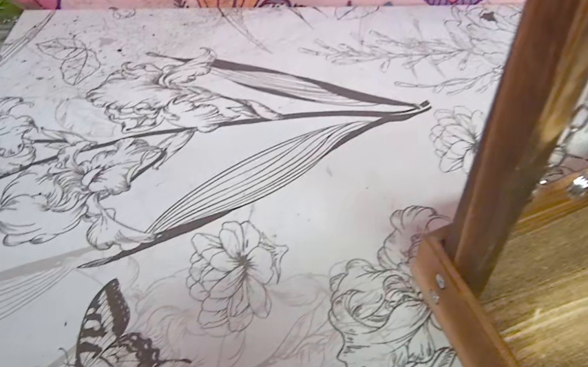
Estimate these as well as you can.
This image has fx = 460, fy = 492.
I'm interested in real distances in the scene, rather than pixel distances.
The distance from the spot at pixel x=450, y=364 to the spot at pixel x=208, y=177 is 17.8 cm.
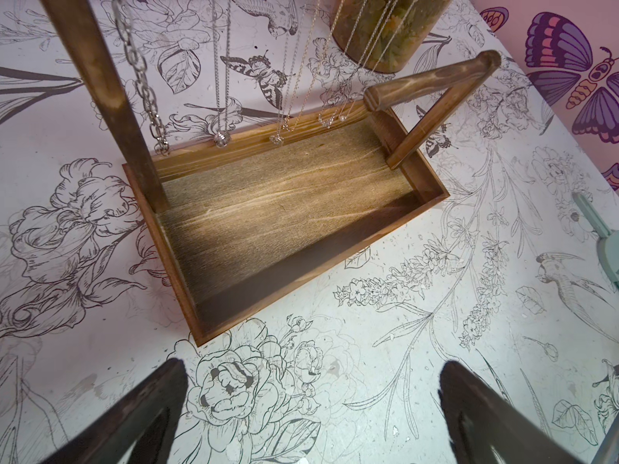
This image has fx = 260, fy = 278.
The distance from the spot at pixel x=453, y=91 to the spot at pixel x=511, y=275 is 24.9 cm.
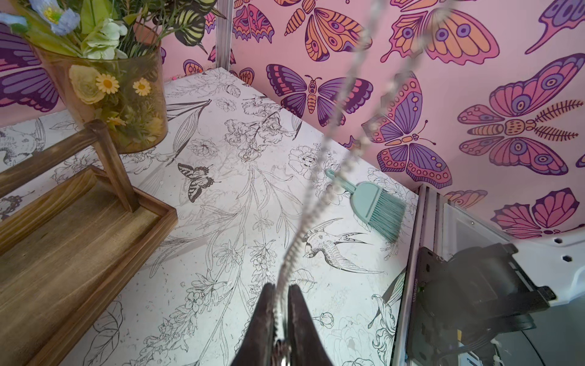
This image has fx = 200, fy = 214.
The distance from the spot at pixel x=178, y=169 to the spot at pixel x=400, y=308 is 45.4 cm.
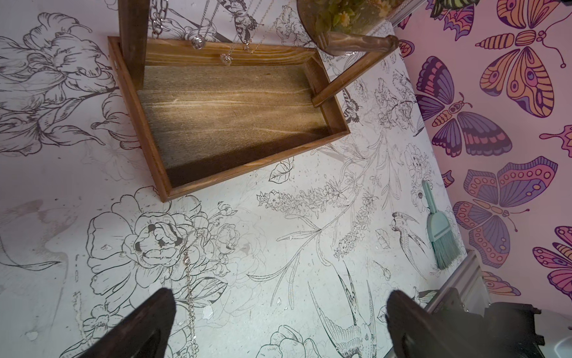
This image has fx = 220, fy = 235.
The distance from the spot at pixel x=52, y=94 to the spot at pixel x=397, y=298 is 30.1 cm.
